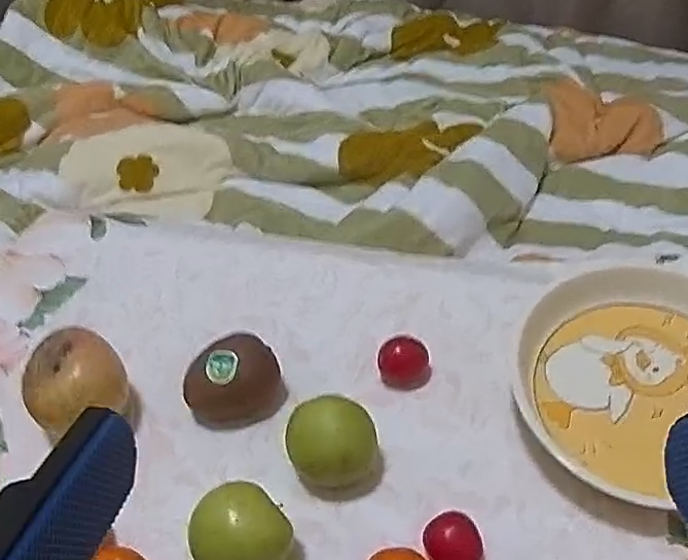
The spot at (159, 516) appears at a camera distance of 13.7 inches.
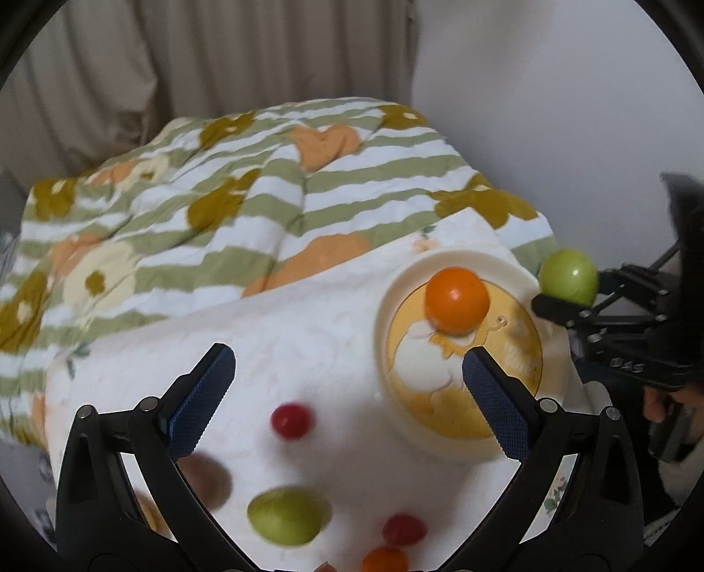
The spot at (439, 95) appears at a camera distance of 35.1 inches.
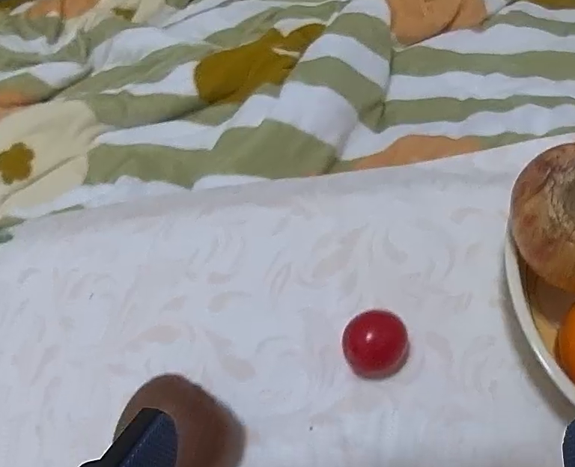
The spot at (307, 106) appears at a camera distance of 20.2 inches.
